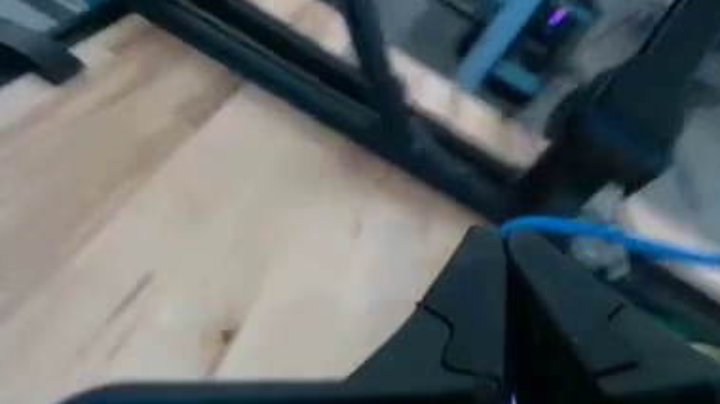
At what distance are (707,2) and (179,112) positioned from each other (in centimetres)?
37.2

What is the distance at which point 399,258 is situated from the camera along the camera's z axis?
408 mm

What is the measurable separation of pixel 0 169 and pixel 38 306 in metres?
0.082

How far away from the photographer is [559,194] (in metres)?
0.485

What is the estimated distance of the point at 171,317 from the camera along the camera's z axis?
0.314m

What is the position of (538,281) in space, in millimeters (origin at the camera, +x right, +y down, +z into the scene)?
(24, 10, 79)

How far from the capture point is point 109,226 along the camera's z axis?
33.3 centimetres

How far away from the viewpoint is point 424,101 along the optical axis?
0.539 m

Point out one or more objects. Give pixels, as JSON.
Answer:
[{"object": "cord", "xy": [667, 255]}]

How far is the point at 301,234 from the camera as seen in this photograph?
38.5cm

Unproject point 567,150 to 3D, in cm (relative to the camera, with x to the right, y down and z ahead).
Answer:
(16.7, -4.1, 47.3)

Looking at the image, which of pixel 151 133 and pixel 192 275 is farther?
pixel 151 133

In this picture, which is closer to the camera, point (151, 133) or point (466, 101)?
point (151, 133)

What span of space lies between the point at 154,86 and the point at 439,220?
0.216 metres

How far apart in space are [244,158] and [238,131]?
0.025m

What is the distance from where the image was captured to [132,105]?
0.396 meters

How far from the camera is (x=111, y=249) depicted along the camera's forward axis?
0.325 m

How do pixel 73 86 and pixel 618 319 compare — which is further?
pixel 73 86
